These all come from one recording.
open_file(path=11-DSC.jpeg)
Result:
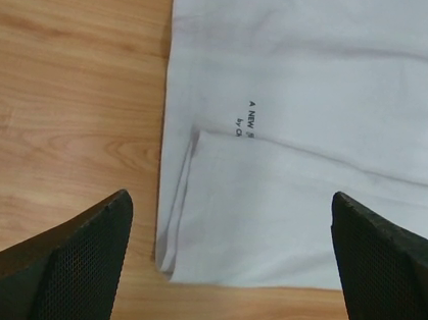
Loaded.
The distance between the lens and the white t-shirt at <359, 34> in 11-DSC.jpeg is 370 millimetres.
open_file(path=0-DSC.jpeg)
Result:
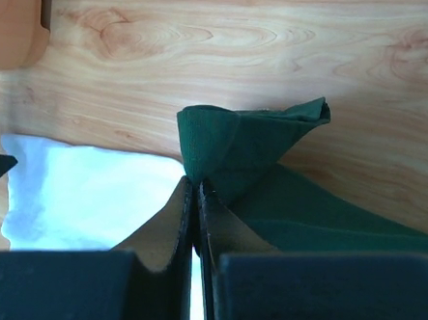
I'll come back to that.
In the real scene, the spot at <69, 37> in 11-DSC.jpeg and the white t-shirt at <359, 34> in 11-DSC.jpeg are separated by 259 millimetres, point to point.
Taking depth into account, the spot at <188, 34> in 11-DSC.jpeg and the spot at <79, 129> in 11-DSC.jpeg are 118 millimetres apart.
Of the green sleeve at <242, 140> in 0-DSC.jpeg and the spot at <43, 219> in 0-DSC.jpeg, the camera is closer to the green sleeve at <242, 140> in 0-DSC.jpeg.
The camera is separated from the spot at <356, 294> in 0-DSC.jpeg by 33 millimetres.
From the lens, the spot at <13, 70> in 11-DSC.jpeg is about 304 millimetres away.
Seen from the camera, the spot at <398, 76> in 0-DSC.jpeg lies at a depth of 261 millimetres.
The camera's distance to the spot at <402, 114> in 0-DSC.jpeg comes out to 262 millimetres.
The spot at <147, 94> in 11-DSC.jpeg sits 329 millimetres from the camera.
